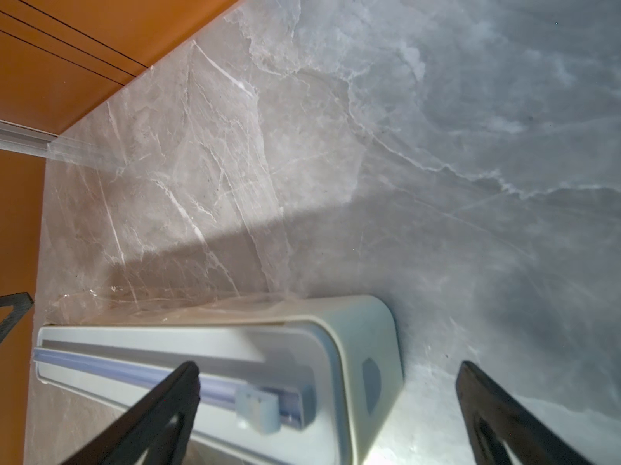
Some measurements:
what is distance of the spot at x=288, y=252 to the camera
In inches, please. 7.1 in
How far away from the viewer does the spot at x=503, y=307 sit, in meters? 0.108 m
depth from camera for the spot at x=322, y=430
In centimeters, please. 8.7 cm
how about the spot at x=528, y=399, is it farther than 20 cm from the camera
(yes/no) no
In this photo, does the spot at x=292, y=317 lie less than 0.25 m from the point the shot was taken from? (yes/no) yes
